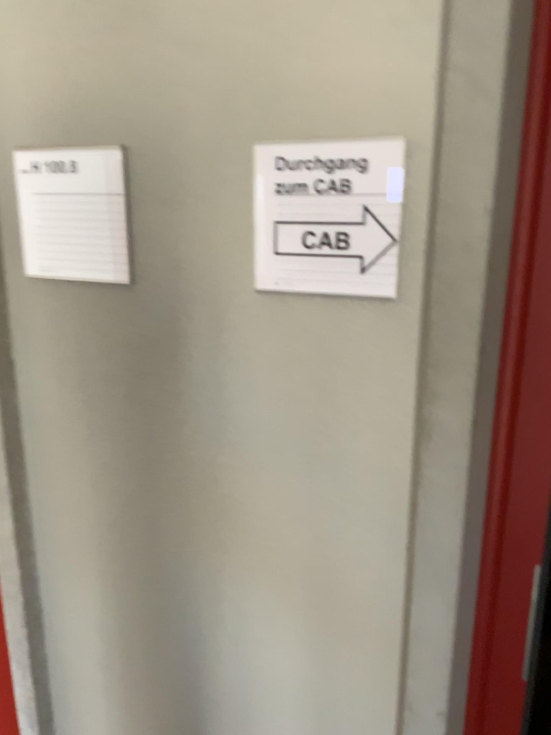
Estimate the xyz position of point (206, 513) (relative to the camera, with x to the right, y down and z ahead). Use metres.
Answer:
(-0.12, 0.27, 1.05)

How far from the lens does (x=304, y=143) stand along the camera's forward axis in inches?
33.0

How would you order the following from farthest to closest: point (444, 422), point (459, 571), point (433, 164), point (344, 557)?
1. point (344, 557)
2. point (459, 571)
3. point (444, 422)
4. point (433, 164)

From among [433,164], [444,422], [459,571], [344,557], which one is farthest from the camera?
[344,557]

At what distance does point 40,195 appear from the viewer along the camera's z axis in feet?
3.35

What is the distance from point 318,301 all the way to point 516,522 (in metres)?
0.46

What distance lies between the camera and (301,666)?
41.4 inches

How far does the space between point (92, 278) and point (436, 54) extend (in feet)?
2.03

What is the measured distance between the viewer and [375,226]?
2.73 feet

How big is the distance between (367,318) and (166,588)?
2.10 feet

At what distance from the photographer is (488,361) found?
2.73ft

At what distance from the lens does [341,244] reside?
2.80 ft

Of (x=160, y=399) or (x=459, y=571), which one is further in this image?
(x=160, y=399)

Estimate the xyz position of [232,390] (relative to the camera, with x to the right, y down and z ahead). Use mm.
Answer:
(-68, 50, 976)

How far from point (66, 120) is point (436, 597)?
0.93 meters

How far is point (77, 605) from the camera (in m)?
1.22

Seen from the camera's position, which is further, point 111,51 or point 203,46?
point 111,51

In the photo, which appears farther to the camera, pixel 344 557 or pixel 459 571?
pixel 344 557

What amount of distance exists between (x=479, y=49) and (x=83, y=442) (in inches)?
34.7

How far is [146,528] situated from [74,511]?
0.16m

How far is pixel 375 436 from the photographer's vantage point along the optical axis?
903mm

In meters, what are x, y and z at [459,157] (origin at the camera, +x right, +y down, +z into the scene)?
(0.23, -0.25, 0.74)

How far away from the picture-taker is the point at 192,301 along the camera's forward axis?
3.16 ft
